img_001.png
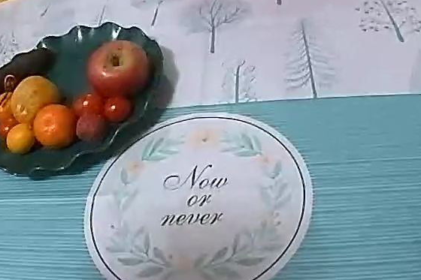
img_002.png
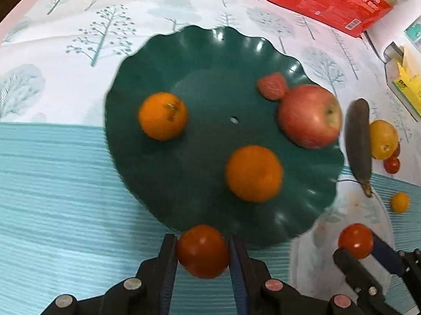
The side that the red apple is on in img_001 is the left.
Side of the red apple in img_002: right.
